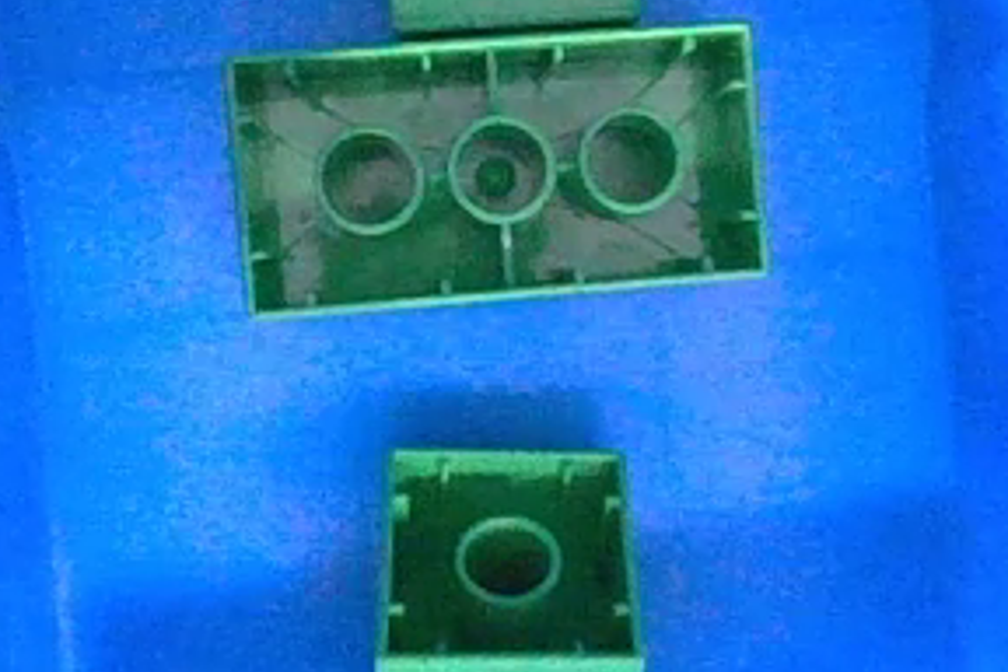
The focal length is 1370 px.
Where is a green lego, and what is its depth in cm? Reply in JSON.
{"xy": [509, 659], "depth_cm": 15.7}
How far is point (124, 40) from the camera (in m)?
0.18
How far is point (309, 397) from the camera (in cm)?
18.4
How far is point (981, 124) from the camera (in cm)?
18.0
